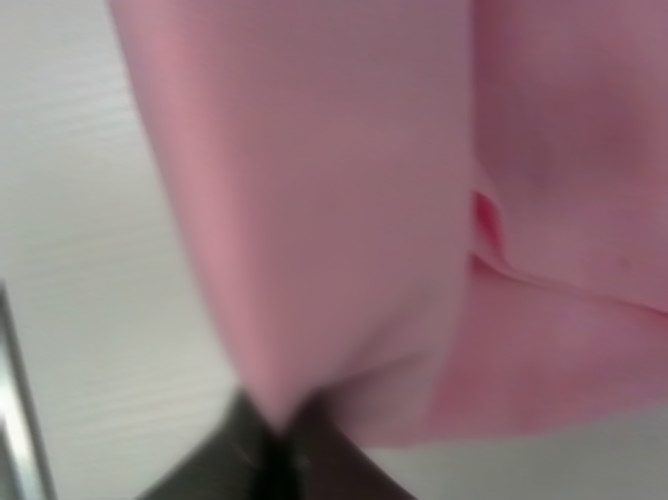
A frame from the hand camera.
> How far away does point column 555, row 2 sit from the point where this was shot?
22.5 cm.
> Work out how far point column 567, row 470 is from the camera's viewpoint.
23.1 cm.
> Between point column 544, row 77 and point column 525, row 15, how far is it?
2.1 cm.
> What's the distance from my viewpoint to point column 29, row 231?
24.8 cm.
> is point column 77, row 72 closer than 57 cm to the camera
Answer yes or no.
Yes.
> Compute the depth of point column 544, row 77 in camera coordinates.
22.7 cm.
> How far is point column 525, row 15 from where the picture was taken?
22.6 cm.
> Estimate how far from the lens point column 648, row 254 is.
22.0 cm.
